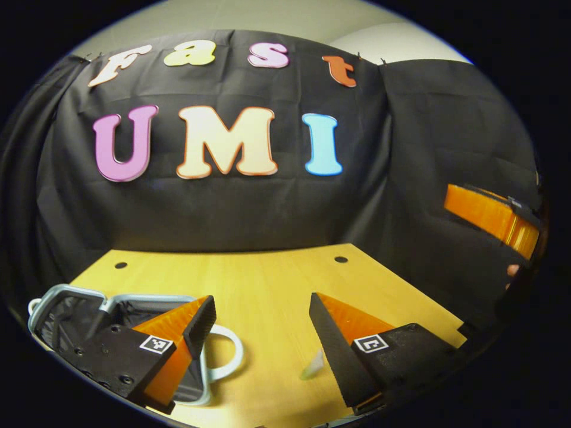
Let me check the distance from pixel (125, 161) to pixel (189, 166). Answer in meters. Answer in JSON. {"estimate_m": 0.252}
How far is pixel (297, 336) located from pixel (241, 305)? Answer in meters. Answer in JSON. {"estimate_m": 0.169}
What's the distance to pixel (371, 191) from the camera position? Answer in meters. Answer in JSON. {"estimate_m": 0.804}
